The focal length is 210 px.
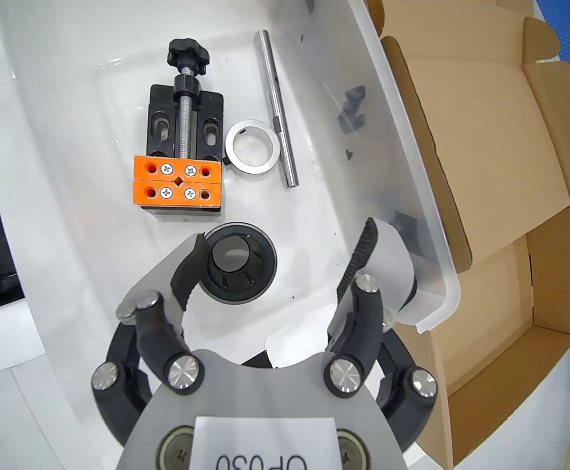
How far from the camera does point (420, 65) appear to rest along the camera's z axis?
0.206 metres

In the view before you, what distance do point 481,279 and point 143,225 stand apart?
423 mm

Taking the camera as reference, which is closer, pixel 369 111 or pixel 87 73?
pixel 369 111

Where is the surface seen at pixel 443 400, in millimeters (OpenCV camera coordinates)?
(163, 159, 187)

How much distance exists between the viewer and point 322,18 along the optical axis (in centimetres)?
14.6

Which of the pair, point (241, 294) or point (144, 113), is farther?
point (144, 113)

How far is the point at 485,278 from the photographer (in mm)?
285

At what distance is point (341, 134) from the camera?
0.578 feet

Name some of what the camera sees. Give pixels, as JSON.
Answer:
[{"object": "clear tray", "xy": [394, 147]}]

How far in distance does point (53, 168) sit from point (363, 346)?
24.4 cm

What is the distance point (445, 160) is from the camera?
200 mm

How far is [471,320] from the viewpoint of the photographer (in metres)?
0.280

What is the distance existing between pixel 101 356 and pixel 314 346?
18.9 cm

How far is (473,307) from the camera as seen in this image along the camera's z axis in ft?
0.919

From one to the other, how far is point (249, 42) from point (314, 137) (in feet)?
0.366

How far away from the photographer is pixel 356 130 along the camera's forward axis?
0.524ft

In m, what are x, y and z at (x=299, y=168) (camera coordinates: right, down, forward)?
(0.026, -0.062, 0.212)

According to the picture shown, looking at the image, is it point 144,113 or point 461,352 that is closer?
point 144,113
